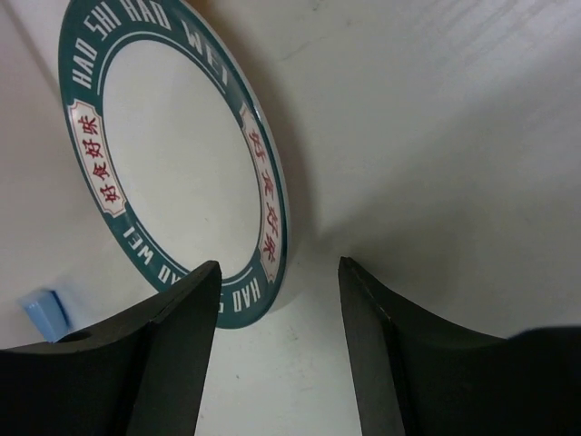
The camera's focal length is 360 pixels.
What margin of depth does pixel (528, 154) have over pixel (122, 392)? around 0.028 metres
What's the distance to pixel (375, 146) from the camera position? around 0.120 metres
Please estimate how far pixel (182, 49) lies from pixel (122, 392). around 0.136 metres
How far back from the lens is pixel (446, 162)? around 0.108 metres
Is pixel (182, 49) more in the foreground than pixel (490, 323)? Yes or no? no
